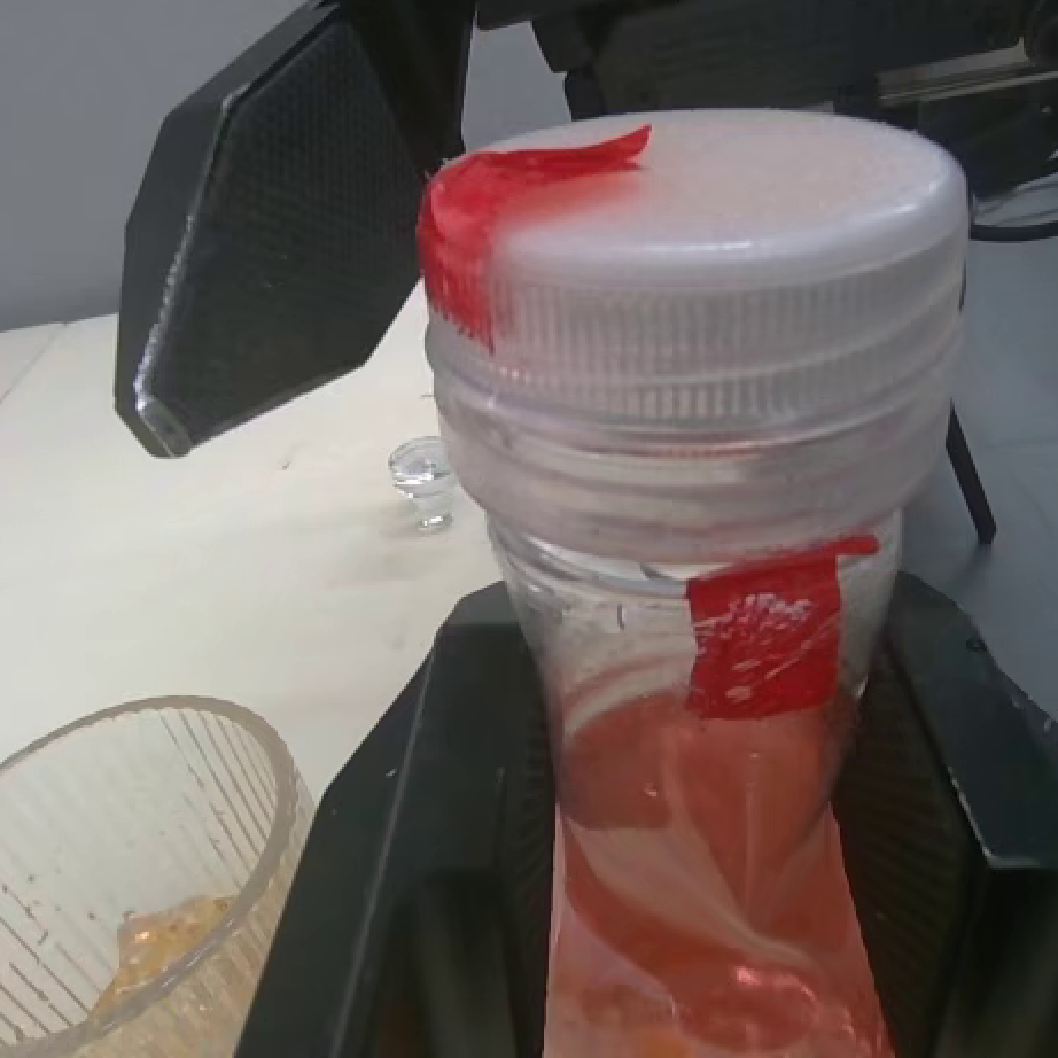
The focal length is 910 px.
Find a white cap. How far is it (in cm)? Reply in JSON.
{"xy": [703, 370], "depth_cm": 5.2}
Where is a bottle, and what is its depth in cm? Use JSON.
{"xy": [657, 489], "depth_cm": 5.5}
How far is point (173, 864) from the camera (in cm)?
19.2
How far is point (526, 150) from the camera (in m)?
0.06
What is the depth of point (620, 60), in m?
0.11
